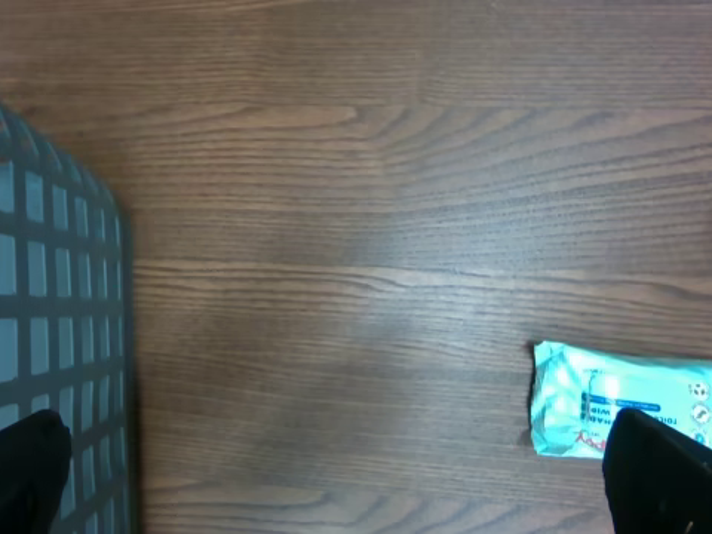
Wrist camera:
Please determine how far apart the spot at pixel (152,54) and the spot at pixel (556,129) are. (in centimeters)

My estimate is 32 centimeters.

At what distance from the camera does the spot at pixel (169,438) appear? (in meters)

I'd estimate 0.35 meters.

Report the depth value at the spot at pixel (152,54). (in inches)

Estimated at 15 inches.

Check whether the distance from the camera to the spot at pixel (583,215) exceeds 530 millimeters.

No.

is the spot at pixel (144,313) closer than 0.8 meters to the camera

Yes.

